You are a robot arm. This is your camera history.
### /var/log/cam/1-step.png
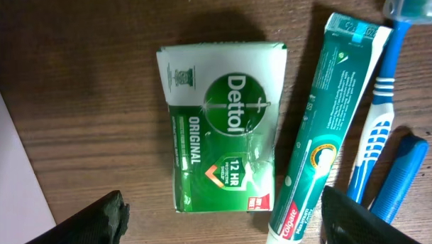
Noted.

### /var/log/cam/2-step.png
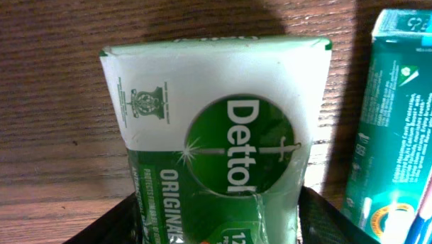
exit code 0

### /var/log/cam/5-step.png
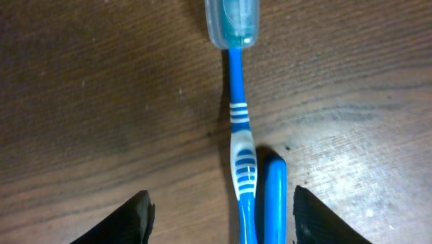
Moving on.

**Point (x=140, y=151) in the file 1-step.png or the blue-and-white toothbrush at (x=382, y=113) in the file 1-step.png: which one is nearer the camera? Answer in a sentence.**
Of the two, point (x=140, y=151) in the file 1-step.png and the blue-and-white toothbrush at (x=382, y=113) in the file 1-step.png, the one nearest the camera is the blue-and-white toothbrush at (x=382, y=113) in the file 1-step.png.

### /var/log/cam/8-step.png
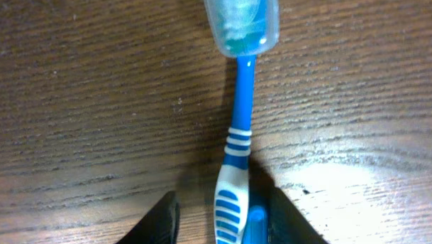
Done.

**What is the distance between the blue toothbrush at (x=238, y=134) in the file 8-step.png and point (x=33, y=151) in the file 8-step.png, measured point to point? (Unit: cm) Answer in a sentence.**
Measured point to point, the blue toothbrush at (x=238, y=134) in the file 8-step.png and point (x=33, y=151) in the file 8-step.png are 8 cm apart.

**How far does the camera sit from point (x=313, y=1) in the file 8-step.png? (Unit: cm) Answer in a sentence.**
Measured from the camera, point (x=313, y=1) in the file 8-step.png is 8 cm away.

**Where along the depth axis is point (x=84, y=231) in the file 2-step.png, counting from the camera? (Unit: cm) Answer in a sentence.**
Point (x=84, y=231) in the file 2-step.png is at a depth of 6 cm.

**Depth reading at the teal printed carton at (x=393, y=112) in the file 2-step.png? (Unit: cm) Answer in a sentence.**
Relative to the camera, the teal printed carton at (x=393, y=112) in the file 2-step.png sits at a depth of 7 cm.

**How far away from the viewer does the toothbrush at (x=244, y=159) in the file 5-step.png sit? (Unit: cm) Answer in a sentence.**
Along the camera's viewing axis, the toothbrush at (x=244, y=159) in the file 5-step.png is 11 cm out.

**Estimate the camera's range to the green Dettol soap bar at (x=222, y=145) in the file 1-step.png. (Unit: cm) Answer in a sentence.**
From the lens, the green Dettol soap bar at (x=222, y=145) in the file 1-step.png is about 11 cm away.

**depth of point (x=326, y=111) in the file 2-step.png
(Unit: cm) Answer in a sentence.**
Looking through the camera, point (x=326, y=111) in the file 2-step.png is about 9 cm away.

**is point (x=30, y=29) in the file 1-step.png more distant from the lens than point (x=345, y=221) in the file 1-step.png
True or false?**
True.

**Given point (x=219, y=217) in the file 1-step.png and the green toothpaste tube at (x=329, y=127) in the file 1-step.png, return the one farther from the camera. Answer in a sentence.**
Between point (x=219, y=217) in the file 1-step.png and the green toothpaste tube at (x=329, y=127) in the file 1-step.png, the more distant from the lens is point (x=219, y=217) in the file 1-step.png.

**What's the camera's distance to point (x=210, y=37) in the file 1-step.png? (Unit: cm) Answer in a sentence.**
The distance from the camera to point (x=210, y=37) in the file 1-step.png is 12 cm.

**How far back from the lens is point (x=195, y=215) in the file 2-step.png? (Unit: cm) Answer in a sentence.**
The estimated depth of point (x=195, y=215) in the file 2-step.png from the camera is 7 cm.

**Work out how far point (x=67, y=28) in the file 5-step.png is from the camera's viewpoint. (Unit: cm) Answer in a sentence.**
Point (x=67, y=28) in the file 5-step.png is at a depth of 10 cm.

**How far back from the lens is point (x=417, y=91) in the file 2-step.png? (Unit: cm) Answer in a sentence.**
Measured from the camera, point (x=417, y=91) in the file 2-step.png is 7 cm away.

